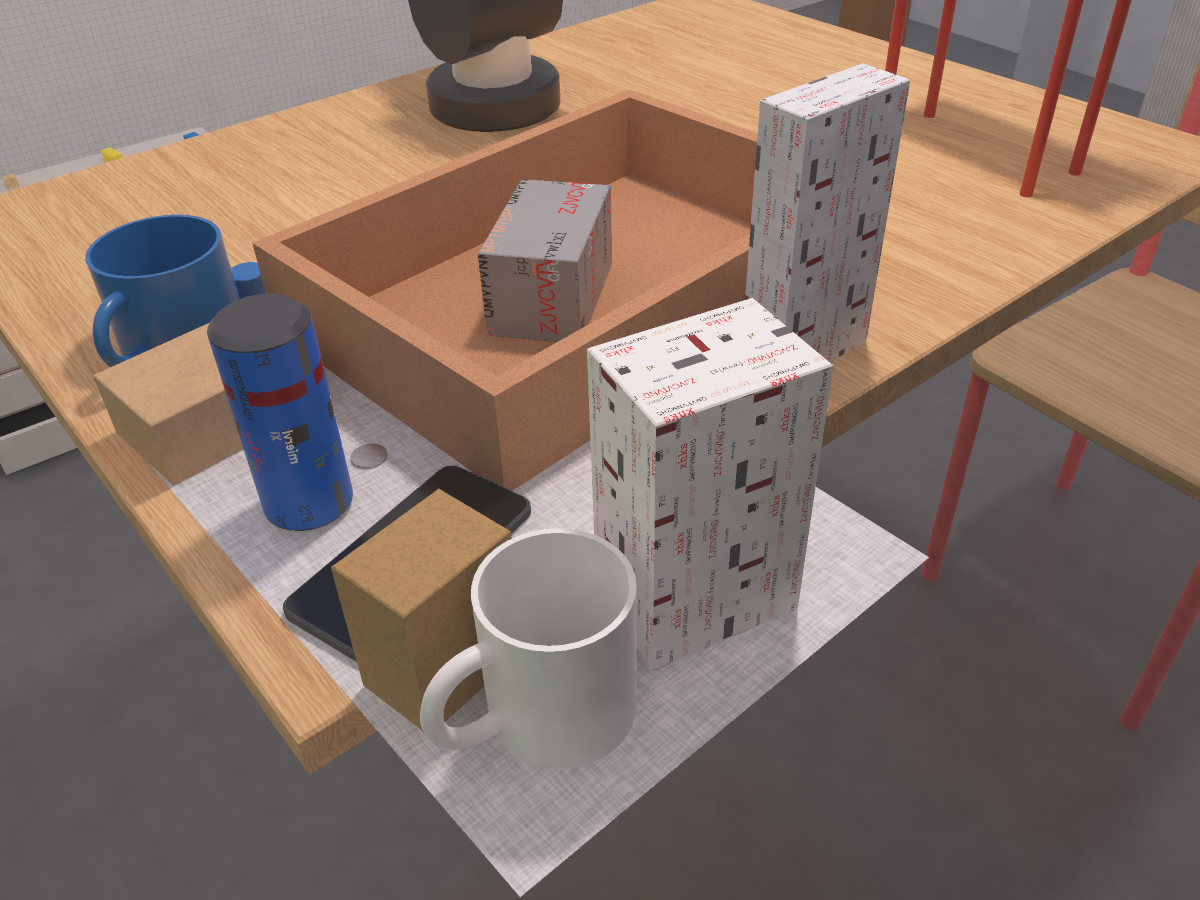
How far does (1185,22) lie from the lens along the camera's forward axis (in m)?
2.799

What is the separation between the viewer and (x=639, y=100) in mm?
906

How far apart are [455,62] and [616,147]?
0.209 metres

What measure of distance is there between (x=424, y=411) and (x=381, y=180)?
1.306 feet

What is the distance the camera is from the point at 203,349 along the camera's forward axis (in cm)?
67.2

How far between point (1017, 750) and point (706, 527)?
1.257m

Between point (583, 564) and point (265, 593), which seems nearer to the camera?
point (583, 564)

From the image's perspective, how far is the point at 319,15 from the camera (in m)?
3.044

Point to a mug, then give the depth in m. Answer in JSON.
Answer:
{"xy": [541, 683], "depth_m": 0.443}

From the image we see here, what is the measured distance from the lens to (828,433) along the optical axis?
0.696m

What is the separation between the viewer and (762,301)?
678mm

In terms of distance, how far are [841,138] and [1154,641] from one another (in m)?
1.391

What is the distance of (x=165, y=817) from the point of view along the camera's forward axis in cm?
147.4

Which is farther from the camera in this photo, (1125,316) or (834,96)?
(1125,316)

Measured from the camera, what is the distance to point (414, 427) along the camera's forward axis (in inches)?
26.63

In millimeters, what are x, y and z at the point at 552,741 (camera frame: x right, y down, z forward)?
(-21, 132, 469)

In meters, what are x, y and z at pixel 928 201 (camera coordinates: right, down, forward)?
(0.288, -0.218, 0.909)

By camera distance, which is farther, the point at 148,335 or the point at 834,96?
the point at 148,335
